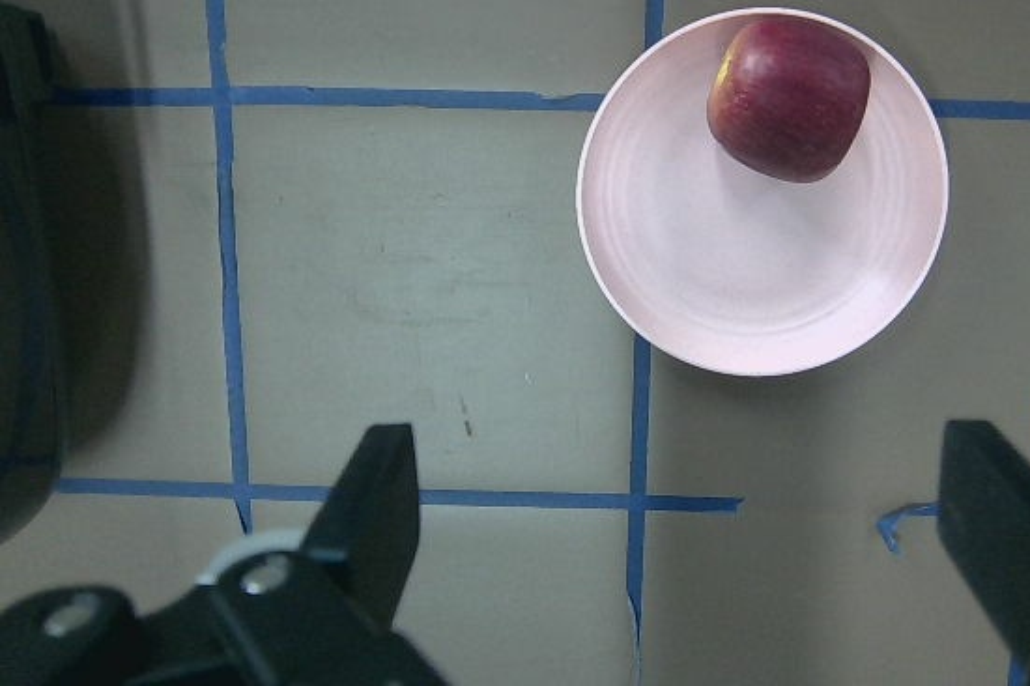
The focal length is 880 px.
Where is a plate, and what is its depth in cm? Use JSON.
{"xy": [750, 273], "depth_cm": 49.3}
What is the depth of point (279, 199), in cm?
49.7
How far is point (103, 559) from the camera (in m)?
0.538
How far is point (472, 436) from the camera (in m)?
0.521
